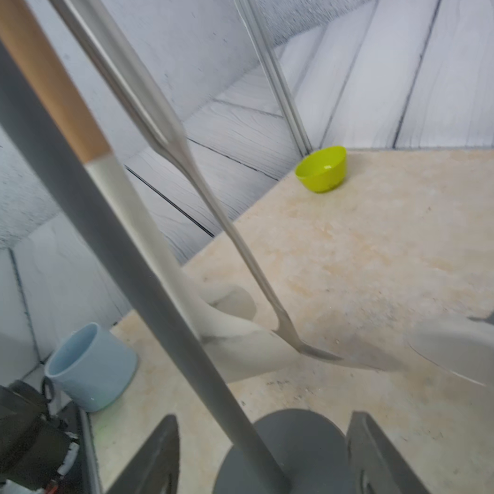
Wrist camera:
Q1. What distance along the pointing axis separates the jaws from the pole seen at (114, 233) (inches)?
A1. Around 3.0 inches.

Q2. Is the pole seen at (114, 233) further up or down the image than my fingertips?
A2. Up.

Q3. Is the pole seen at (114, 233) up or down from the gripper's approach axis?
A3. Up.

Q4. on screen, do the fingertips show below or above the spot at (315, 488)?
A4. Above.

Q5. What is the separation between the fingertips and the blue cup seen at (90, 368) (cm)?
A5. Around 44.3 centimeters.

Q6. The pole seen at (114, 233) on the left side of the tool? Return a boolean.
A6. True

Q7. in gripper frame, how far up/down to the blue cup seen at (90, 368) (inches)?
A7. Down: 10.2 inches.

